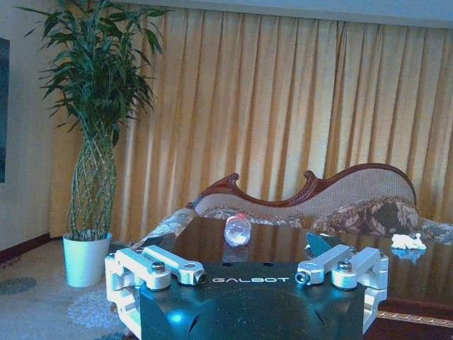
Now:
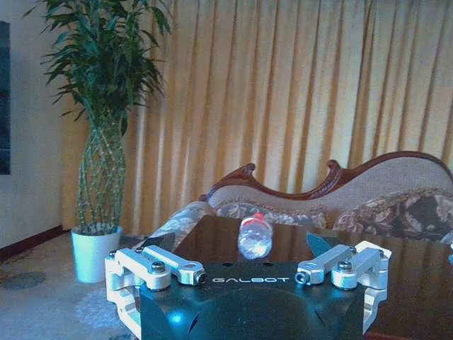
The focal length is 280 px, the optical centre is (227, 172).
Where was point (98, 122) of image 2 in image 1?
[92, 134]
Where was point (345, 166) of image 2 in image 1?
[320, 176]
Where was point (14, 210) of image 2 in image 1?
[4, 217]
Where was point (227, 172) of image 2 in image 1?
[212, 181]
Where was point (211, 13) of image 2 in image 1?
[198, 34]
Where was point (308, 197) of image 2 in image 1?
[286, 205]
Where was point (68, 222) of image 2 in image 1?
[55, 230]
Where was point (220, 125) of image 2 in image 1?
[206, 137]
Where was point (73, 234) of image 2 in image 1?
[65, 239]
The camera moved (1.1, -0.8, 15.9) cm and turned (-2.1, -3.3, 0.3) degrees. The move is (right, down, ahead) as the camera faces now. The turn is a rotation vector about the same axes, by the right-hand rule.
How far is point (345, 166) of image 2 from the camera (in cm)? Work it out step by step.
In image 1: (320, 176)
Lens distortion: small
Corrected for the turn = (320, 176) rotated by (2.1, 3.3, -0.3) degrees = (338, 165)
Shift in x = 338 − 345 = -7 px, too small to triangulate
Depth by eye ≈ 234.7 cm
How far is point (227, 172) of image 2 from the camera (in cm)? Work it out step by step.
In image 1: (212, 181)
Lens distortion: small
Corrected for the turn = (212, 181) rotated by (2.1, 3.3, -0.3) degrees = (228, 171)
Shift in x = 228 − 227 = 1 px, too small to triangulate
Depth by eye ≈ 250.7 cm
